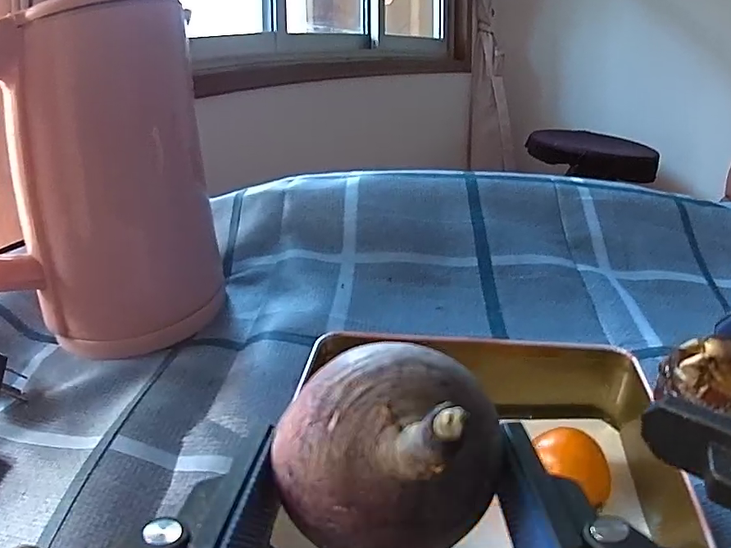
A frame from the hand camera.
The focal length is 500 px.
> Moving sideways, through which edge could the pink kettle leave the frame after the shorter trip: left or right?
left
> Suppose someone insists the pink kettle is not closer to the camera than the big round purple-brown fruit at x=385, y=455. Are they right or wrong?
right
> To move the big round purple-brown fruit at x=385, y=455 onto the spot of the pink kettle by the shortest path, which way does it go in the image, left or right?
left
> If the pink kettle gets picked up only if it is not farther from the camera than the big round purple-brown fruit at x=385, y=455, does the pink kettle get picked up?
no
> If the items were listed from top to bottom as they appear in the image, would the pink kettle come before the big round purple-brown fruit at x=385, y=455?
yes
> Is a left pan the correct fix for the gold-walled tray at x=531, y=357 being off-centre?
no
